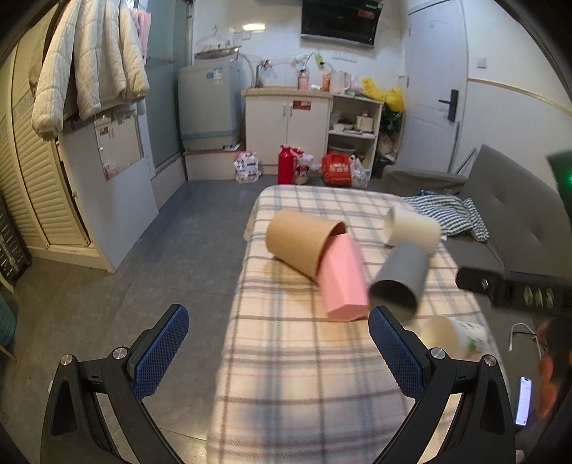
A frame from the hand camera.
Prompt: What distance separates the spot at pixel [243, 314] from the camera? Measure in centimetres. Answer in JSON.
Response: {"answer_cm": 25.5}

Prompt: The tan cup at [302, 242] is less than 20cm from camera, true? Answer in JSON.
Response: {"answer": false}

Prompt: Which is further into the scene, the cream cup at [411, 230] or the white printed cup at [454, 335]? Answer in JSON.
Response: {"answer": "cream cup"}

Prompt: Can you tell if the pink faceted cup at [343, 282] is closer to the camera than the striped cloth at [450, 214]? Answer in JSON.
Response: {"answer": true}

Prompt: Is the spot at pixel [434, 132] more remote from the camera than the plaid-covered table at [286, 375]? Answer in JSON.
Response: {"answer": true}

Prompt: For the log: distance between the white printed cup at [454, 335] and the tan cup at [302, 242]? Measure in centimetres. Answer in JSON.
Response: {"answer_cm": 20.9}

